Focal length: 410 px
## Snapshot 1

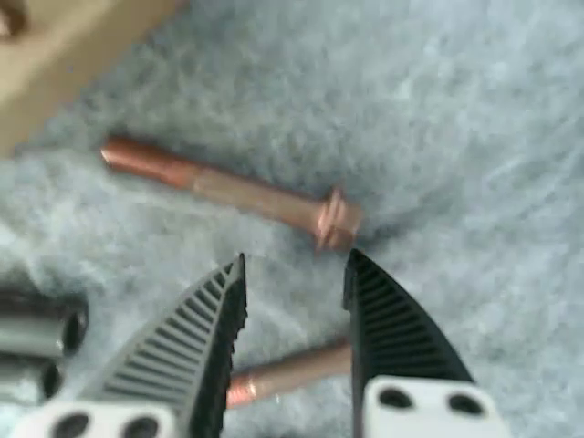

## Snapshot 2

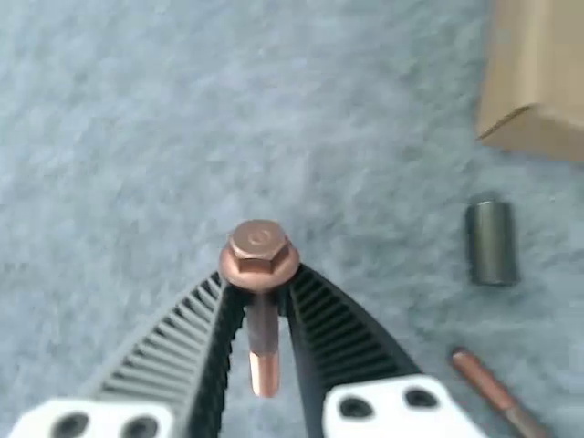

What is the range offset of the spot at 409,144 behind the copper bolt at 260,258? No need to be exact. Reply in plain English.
8 cm more distance.
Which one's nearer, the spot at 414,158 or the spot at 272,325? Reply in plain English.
That's the spot at 272,325.
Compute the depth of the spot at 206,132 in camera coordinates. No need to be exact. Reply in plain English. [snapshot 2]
Somewhere near 19 cm.
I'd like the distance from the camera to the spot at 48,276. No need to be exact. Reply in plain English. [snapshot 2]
Depth: 18 cm.
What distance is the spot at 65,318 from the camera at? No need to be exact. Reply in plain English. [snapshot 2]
18 cm from the camera.
